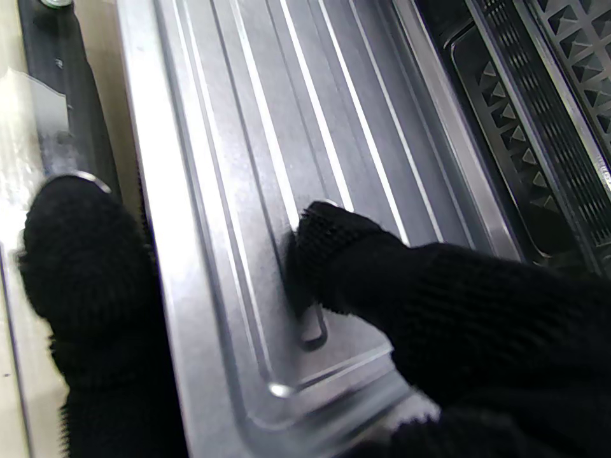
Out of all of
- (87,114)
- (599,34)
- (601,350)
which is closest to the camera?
(601,350)

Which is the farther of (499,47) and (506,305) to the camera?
(499,47)

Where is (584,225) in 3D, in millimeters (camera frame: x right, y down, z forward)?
(193, -2, 224)

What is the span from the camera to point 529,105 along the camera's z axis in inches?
9.65

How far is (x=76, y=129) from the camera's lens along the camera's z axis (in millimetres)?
140

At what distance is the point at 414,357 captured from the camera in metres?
0.068

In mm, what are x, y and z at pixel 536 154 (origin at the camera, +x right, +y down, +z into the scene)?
(168, -54, 240)

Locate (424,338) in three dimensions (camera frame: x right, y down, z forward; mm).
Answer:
(23, 21, 66)

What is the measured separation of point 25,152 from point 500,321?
0.155 meters

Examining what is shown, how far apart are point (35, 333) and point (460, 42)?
0.316 m

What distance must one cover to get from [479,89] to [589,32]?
0.256 ft

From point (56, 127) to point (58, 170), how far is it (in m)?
0.017

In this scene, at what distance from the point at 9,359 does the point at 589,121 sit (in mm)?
334

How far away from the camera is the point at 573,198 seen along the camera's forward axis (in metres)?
0.228

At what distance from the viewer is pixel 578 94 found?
9.21 inches

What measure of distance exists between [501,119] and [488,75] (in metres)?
0.037

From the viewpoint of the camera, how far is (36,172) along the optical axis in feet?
0.423

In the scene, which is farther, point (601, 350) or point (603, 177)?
point (603, 177)

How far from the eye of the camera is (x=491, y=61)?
25.6 cm

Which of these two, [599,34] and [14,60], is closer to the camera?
[14,60]

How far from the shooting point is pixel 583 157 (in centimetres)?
22.7

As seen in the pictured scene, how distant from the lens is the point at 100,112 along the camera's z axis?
0.482 ft

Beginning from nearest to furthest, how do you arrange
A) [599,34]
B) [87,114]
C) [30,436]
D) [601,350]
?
[601,350] < [30,436] < [87,114] < [599,34]
